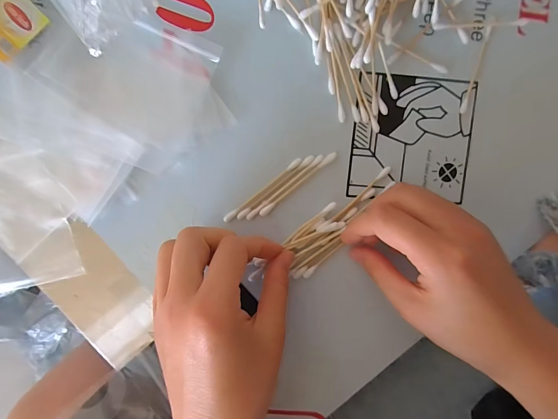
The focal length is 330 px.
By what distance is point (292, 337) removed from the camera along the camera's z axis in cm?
25.9

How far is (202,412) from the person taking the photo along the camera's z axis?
0.585 ft

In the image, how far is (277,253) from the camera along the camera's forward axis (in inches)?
8.96

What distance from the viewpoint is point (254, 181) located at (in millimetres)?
241

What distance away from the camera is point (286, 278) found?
0.721 ft

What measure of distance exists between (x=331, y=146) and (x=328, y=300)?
12.2cm

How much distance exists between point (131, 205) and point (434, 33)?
0.254 m

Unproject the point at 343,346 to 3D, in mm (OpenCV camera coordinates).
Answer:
(52, 110, 259)

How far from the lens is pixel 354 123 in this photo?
9.33 inches

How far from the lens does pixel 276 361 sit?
192 millimetres

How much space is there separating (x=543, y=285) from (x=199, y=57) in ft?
0.970

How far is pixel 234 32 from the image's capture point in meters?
0.232

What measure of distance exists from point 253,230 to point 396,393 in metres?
0.186

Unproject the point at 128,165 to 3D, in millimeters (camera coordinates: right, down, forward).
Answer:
(-104, -31, 233)

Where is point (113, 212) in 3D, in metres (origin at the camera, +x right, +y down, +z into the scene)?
(-0.118, 0.002, 0.241)

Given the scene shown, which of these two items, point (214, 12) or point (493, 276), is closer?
point (493, 276)

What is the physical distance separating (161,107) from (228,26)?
7.4 cm

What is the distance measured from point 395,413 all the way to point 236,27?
32.8cm

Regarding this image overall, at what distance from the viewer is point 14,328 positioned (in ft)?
2.195

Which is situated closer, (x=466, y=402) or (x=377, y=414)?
(x=466, y=402)

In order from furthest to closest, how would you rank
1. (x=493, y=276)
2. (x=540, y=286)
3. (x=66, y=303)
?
(x=66, y=303) > (x=540, y=286) > (x=493, y=276)

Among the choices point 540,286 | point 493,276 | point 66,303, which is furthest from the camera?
point 66,303

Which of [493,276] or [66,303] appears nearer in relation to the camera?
[493,276]
